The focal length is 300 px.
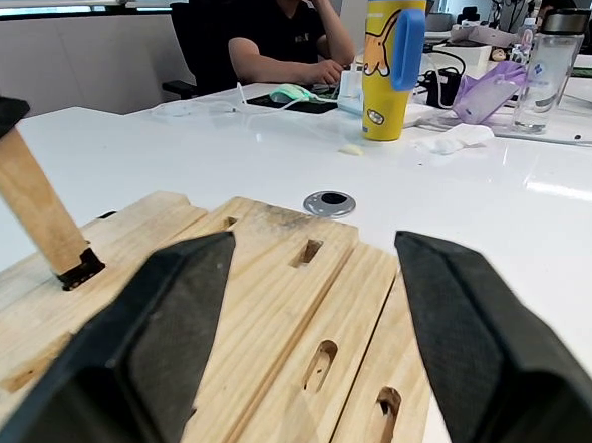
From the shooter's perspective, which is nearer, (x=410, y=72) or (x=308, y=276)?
(x=308, y=276)

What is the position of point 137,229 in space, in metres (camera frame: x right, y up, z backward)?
(-0.136, -0.007, -0.266)

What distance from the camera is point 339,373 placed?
0.482 feet

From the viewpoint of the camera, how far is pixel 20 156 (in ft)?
0.569

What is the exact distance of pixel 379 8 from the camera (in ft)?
1.411

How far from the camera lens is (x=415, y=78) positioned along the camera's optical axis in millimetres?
440

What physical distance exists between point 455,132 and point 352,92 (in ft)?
0.886

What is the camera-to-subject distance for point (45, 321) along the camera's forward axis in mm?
181

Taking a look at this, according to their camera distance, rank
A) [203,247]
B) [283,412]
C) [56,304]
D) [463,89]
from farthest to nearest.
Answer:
[463,89] > [56,304] > [283,412] > [203,247]

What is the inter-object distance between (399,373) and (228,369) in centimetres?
8.5

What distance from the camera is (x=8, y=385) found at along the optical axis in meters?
0.149

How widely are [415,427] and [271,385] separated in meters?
0.066

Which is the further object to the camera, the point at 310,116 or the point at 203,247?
the point at 310,116

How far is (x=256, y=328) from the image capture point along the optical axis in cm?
17.0

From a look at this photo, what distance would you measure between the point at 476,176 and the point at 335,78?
0.655 metres

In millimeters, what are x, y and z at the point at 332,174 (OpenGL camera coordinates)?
(50, 63, -412)

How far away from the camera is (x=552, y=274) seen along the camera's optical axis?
0.239m
